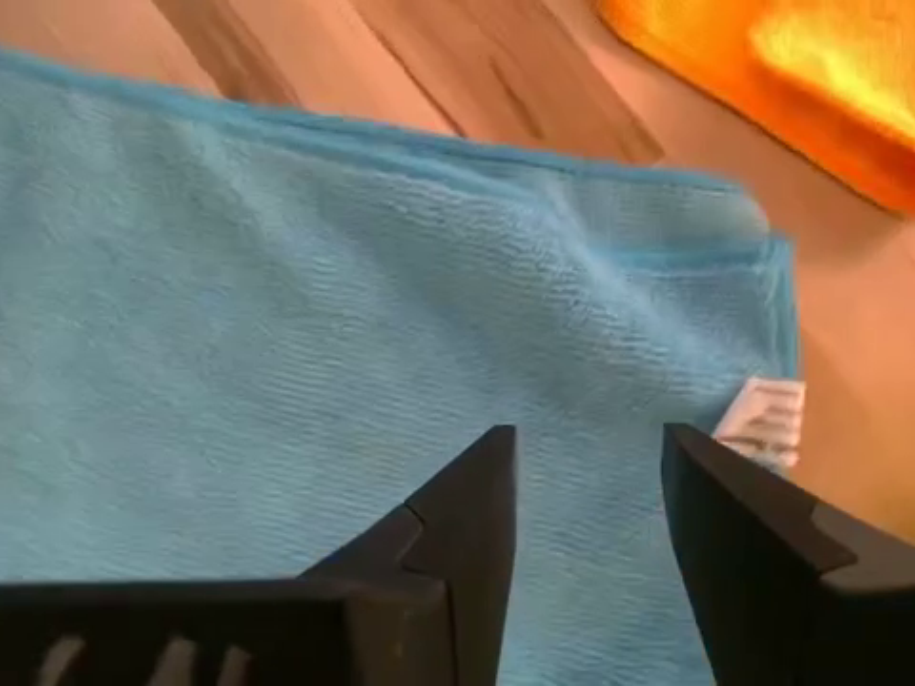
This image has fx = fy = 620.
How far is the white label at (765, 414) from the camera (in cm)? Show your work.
Physical size ≈ 1.9 cm
Edge pixels: (734, 399), (799, 431)
Size in the image = √((799 − 734)² + (431 − 399)²) = 72 px
Distance = focal length × physical size / size in the image = 620 × 1.9 / 72 = 16.4 cm
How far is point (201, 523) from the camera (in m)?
0.16
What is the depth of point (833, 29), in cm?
15.9
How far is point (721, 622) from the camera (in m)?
0.08
